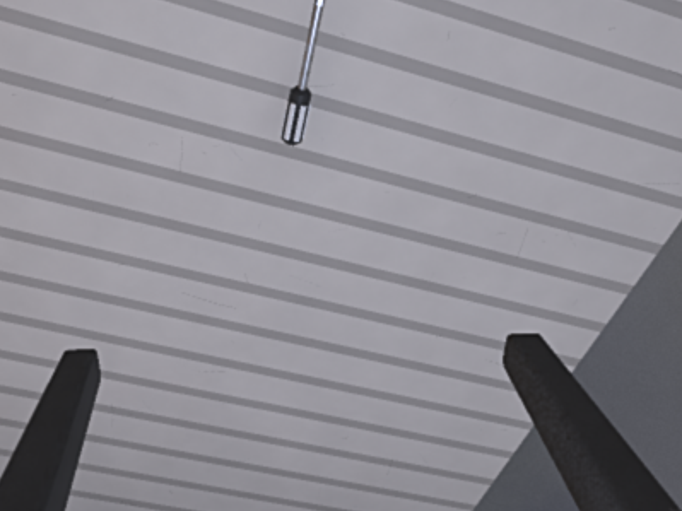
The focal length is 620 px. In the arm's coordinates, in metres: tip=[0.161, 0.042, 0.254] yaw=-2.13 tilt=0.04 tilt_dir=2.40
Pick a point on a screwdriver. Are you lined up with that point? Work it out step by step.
Screwdriver: at (301, 91)
Going straight down, the gripper lands at: (264, 21)
Error right in the image ≈ 0.023 m
Error up in the image ≈ -0.043 m
Image right, in the arm's axes = (cos(yaw), sin(yaw)) = (cos(-2.13), sin(-2.13)) = (-0.531, -0.848)
Image up, in the arm's axes = (-sin(yaw), cos(yaw)) = (0.848, -0.531)
Move = error right × image right + error up × image up = 0.023 × (-0.531, -0.848) + (-0.043) × (0.848, -0.531) = (-0.049, 0.003) m
New position = tip + move = (0.161, 0.042) + (-0.049, 0.003) = (0.112, 0.045) m
Distance to move = √((-0.049)² + 0.003²) = 0.049 m
Lined up (within 0.02 m)? 0.049 ≥ 0.02, so no
